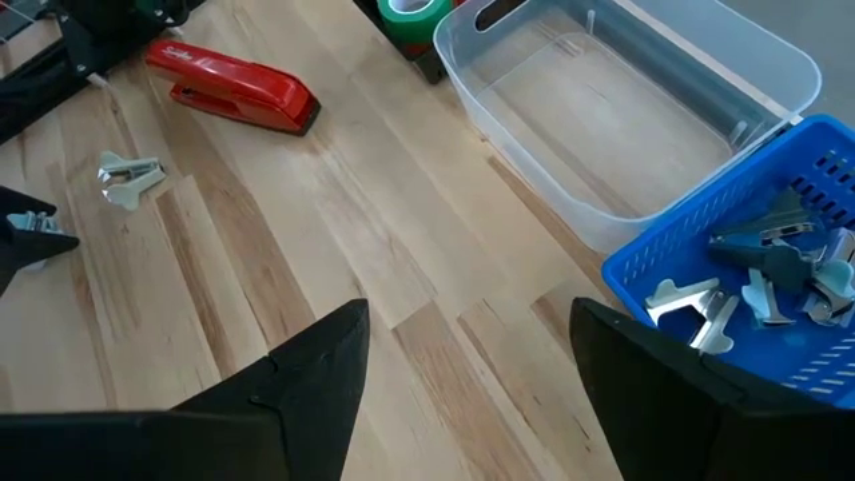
If you had to nudge the red stapler into the gripper's reach, which direction, right or left, in the camera frame would you nudge it?
a: left b: right
b
If you ran np.flipud on the photo, which side would the red stapler appear on, right or left?
a: left b: right
a
